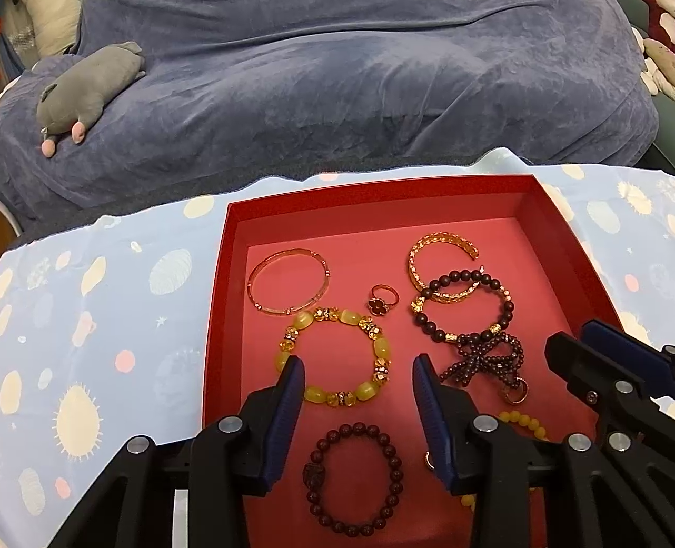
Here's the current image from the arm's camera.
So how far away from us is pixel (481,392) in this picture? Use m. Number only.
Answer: 0.175
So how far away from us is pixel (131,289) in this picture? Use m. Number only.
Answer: 0.244
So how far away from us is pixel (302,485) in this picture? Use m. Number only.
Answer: 0.153
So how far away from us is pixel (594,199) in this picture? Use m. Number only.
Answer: 0.270
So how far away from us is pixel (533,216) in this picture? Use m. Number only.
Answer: 0.226
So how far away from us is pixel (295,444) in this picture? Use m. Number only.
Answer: 0.169
